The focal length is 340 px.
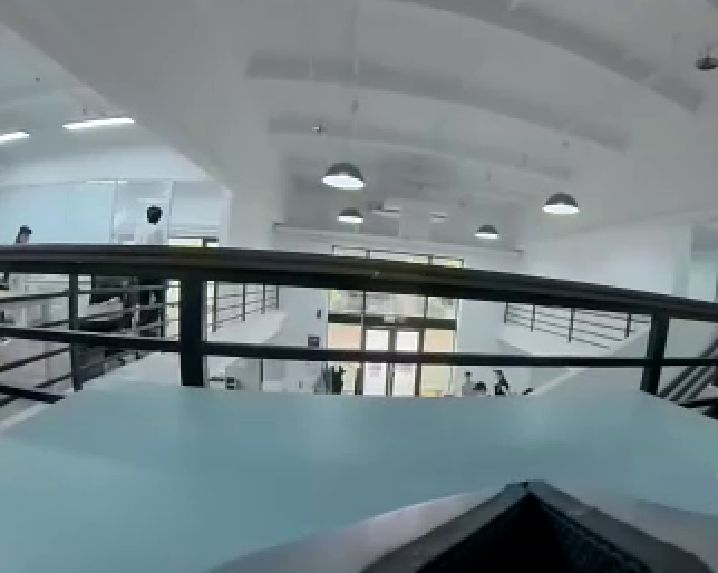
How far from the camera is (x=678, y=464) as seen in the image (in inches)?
11.23

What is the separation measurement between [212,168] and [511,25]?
394.5 centimetres

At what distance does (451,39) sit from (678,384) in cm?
485.7

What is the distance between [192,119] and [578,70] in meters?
4.563

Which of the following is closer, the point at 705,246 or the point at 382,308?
the point at 705,246

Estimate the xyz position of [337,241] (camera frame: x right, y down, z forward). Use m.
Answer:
(-0.456, -0.945, 7.251)

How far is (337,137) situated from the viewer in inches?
228.83

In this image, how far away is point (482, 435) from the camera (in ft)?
1.463

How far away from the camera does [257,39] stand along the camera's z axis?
381.0cm

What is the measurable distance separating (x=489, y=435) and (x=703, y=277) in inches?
231.98

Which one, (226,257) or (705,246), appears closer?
(226,257)

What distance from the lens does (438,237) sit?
24.480 ft

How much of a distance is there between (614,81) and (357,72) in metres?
3.374

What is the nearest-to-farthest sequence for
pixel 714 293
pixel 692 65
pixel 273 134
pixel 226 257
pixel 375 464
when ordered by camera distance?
pixel 375 464 < pixel 226 257 < pixel 692 65 < pixel 714 293 < pixel 273 134

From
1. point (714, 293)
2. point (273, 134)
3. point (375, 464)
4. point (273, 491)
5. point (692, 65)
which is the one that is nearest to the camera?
point (273, 491)

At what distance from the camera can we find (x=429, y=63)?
3909 millimetres

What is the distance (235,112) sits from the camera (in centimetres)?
454.7

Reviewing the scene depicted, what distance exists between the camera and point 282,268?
2.661 feet

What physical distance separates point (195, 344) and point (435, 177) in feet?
20.869

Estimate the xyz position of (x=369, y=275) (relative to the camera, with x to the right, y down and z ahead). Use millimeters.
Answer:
(23, -27, 814)

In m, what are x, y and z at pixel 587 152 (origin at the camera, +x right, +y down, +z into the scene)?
(3.763, -2.443, 4.695)

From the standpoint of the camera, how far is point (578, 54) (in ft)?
9.394

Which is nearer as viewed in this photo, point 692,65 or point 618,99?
point 692,65
